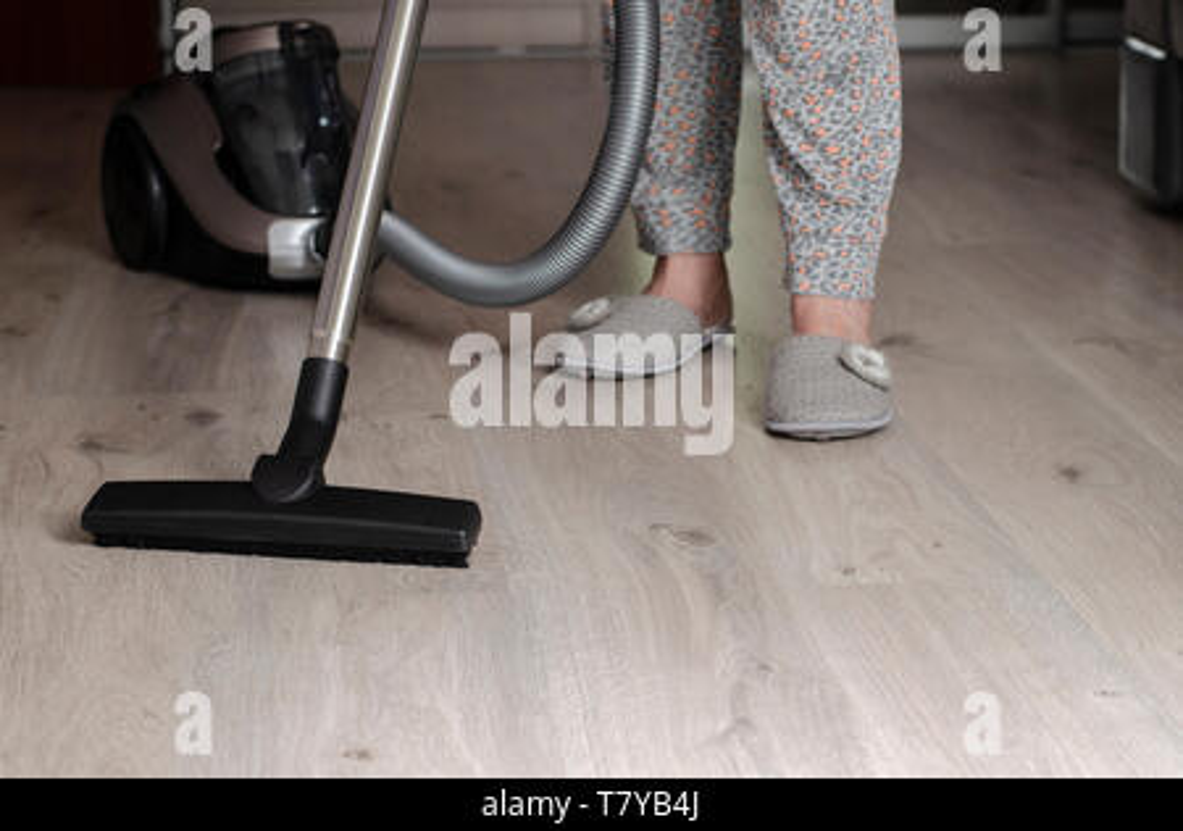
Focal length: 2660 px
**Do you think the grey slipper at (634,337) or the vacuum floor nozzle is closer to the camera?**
The vacuum floor nozzle.

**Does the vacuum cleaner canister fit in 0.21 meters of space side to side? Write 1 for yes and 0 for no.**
0

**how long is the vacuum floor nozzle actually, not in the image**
0.30 meters.

